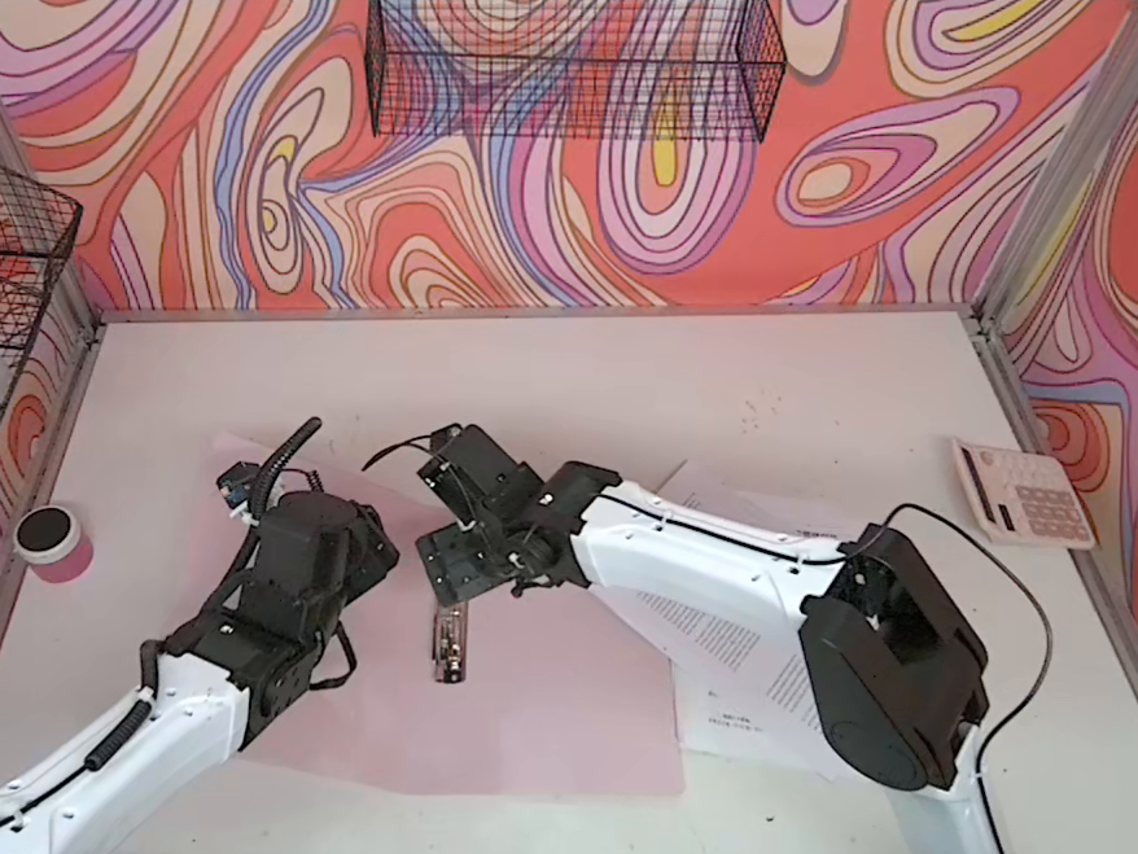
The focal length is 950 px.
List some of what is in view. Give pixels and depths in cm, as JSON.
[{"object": "pink tape roll", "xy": [46, 535], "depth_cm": 95.3}]
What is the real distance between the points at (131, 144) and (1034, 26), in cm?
99.3
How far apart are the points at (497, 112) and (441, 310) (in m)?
0.301
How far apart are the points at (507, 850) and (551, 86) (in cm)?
77.4
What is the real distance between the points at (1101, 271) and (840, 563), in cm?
74.8
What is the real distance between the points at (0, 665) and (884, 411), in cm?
100.6
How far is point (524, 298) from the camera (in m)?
1.266
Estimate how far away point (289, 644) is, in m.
0.631
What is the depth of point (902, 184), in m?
1.152
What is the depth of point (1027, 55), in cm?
102.0
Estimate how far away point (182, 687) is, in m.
0.567
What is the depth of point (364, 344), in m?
1.261
